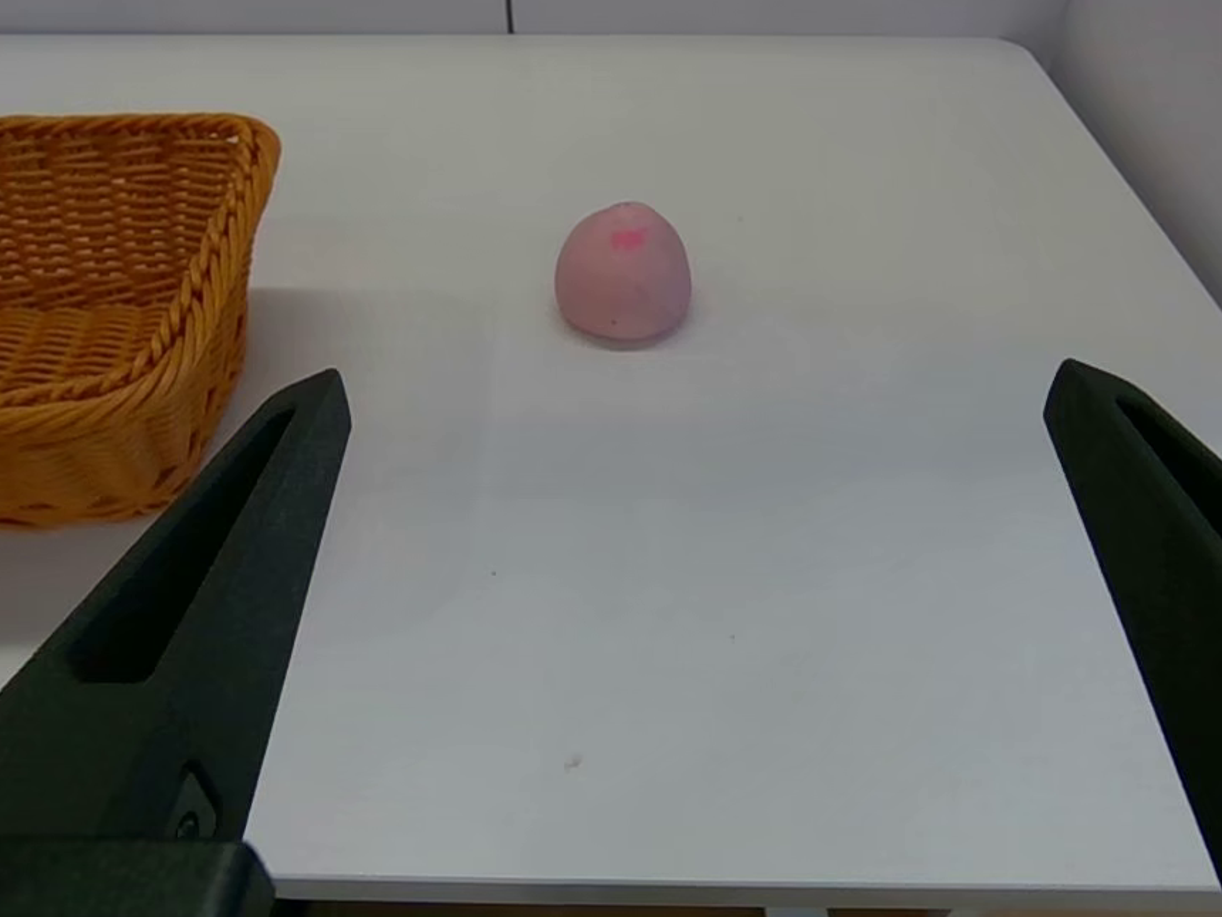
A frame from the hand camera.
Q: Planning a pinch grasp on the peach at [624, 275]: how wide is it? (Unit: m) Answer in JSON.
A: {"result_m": 0.058}
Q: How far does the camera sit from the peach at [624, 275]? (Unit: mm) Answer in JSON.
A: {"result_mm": 376}
